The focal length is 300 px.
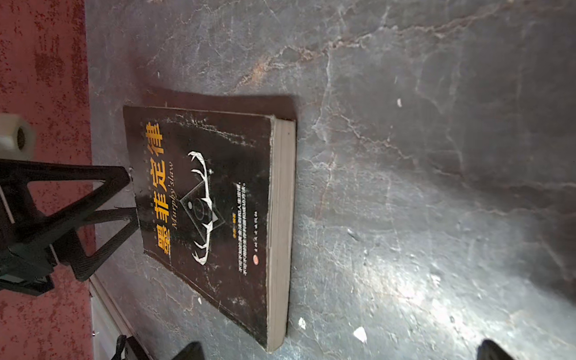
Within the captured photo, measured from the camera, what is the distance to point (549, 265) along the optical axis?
9.6cm

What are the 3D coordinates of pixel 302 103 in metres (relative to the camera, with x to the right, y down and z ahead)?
(0.010, -0.043, 0.183)

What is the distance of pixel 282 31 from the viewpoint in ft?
0.624

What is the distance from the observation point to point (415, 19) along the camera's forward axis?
0.418 ft

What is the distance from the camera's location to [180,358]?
0.294ft

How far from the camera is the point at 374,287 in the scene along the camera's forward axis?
0.509 ft

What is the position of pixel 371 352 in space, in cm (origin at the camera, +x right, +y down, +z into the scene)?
(4.8, 9.2, 16.0)

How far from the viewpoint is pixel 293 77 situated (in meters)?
0.187

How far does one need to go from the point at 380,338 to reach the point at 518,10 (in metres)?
0.154

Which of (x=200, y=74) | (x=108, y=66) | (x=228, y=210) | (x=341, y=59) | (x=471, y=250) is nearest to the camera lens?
(x=471, y=250)

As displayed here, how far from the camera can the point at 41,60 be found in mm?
501

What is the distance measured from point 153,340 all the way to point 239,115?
35.9 centimetres

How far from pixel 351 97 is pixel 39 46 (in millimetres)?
529

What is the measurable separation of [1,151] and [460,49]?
0.355 meters

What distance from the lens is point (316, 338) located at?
193mm

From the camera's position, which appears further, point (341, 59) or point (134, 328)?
point (134, 328)

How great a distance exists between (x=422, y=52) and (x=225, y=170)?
14.5 centimetres

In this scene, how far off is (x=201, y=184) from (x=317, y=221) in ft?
0.344

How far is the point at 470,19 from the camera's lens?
0.110 metres

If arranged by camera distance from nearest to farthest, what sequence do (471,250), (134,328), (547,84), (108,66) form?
(547,84) → (471,250) → (108,66) → (134,328)

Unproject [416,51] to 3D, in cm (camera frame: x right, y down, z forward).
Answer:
(5.8, -5.4, 12.8)

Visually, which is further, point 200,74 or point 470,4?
point 200,74

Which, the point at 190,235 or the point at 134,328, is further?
the point at 134,328
